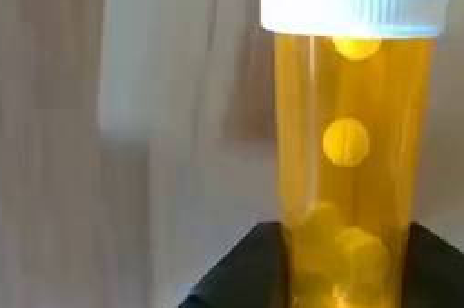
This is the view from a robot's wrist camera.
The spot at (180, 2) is 0.0 centimeters above the table.
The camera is 11.6 centimeters above the table.
